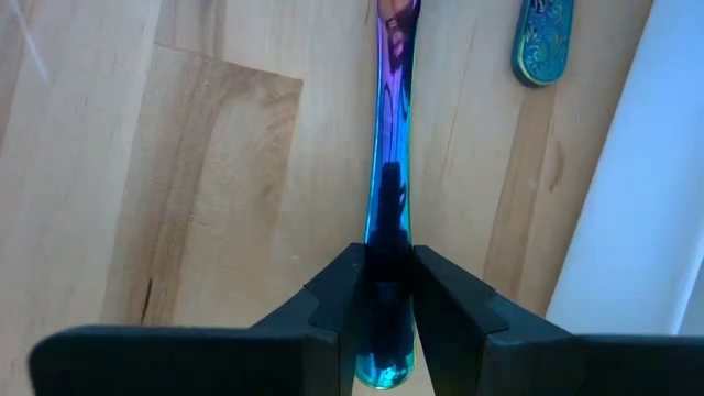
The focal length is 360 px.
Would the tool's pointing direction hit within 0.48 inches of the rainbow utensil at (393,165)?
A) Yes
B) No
B)
